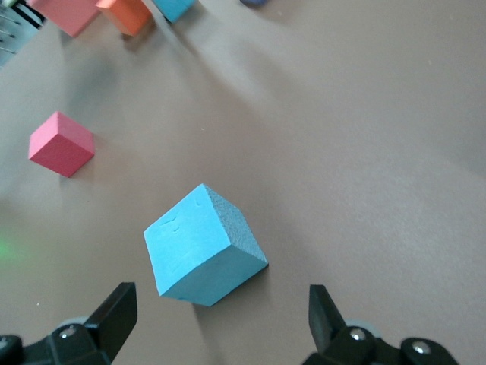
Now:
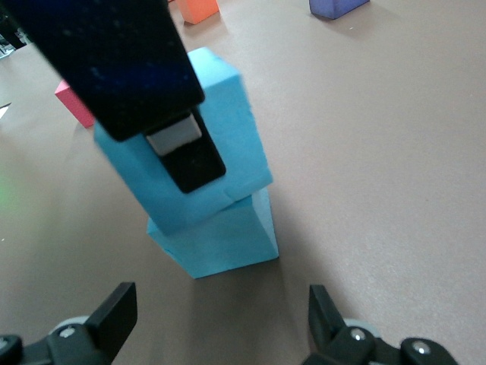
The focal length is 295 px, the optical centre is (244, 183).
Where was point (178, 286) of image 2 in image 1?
[196, 307]
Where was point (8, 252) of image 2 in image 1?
[48, 313]
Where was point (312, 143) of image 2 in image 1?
[271, 150]
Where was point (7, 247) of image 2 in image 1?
[44, 308]
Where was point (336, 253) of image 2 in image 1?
[311, 249]
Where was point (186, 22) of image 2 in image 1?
[124, 35]
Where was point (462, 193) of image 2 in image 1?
[398, 172]
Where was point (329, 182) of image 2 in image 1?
[293, 186]
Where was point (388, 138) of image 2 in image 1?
[333, 131]
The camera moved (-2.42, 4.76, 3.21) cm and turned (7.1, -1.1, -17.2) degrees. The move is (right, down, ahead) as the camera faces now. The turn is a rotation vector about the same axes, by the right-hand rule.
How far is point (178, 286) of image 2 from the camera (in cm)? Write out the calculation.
In image 1: (196, 307)
Lens distortion: small
Corrected for the turn = (196, 307) rotated by (-7.1, 1.1, 17.2) degrees = (157, 331)
Parallax in y = 331 − 286 = 45 px
Pixels from centre = 331 − 183 = 148 px
Depth = (focal length × move down − pixels from centre × move ahead) / parallax = (295 × 4.76 − 148 × 3.21) / 45 = (1404.2 − 475.08) / 45 = 929.12 / 45 = 20.6 cm
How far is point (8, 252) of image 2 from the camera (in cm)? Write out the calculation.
In image 1: (48, 313)
Lens distortion: small
Corrected for the turn = (48, 313) rotated by (-7.1, 1.1, 17.2) degrees = (10, 289)
Parallax in y = 289 − 252 = 37 px
Pixels from centre = 289 − 183 = 106 px
Depth = (focal length × move down − pixels from centre × move ahead) / parallax = (295 × 4.76 − 106 × 3.21) / 37 = (1404.2 − 340.26) / 37 = 1063.94 / 37 = 28.8 cm
